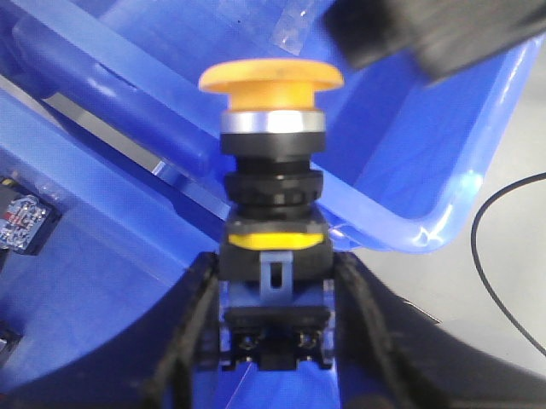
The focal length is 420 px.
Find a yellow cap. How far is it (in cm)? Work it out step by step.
Position in the image: (268, 84)
Endpoints: (199, 84), (342, 84)
Apparent span = 342 − 199 = 143 px
Physical span ≈ 3.7 cm
Distance from the camera = focal length × physical span ÷ apparent span = 420 × 3.7 ÷ 143 = 10.9 cm
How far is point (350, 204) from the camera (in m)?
0.183
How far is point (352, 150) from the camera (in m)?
0.379
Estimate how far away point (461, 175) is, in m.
0.197
